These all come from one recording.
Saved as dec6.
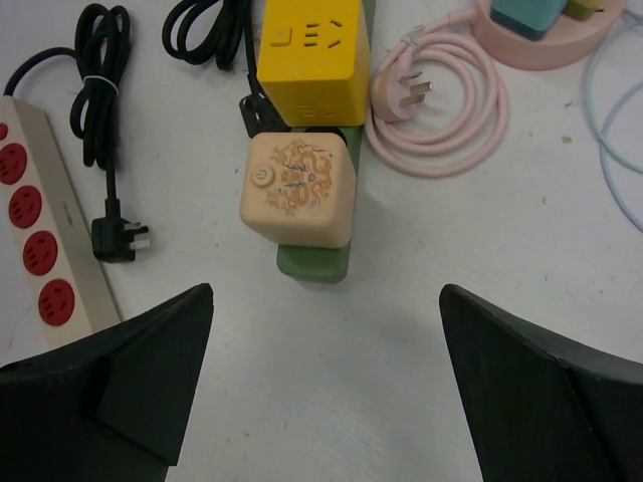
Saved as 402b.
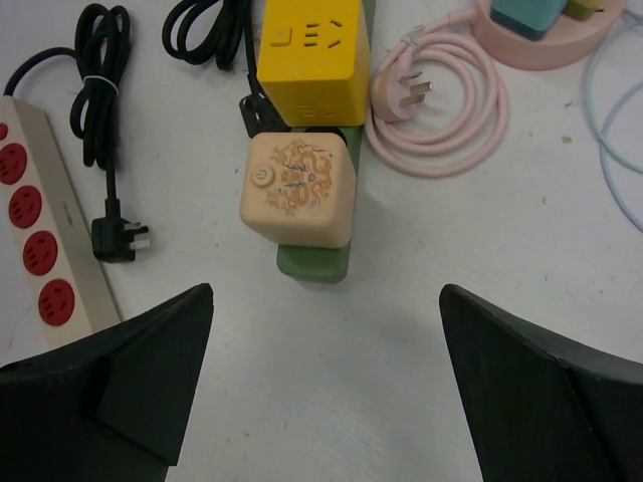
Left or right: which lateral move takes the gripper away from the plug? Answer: right
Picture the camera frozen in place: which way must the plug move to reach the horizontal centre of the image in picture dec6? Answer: right
